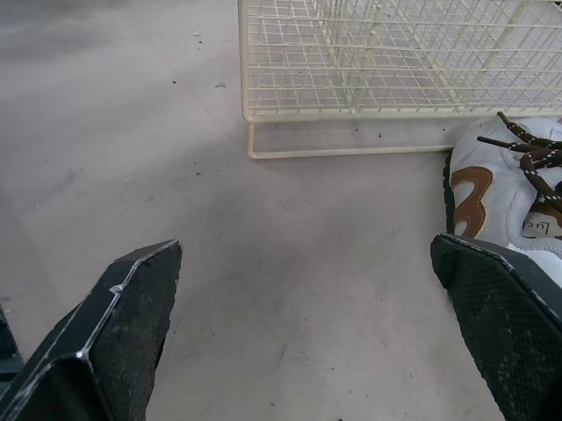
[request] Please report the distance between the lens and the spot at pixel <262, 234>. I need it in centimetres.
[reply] ~19.3 centimetres
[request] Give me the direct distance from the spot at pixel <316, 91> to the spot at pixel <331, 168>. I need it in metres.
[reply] ~0.075 metres
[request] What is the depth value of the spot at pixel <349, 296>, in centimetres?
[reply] ~17.5 centimetres
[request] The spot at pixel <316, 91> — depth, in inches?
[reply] ~10.2 inches
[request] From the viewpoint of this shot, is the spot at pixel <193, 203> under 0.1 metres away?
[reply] no
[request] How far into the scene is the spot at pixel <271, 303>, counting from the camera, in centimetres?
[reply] ~17.2 centimetres
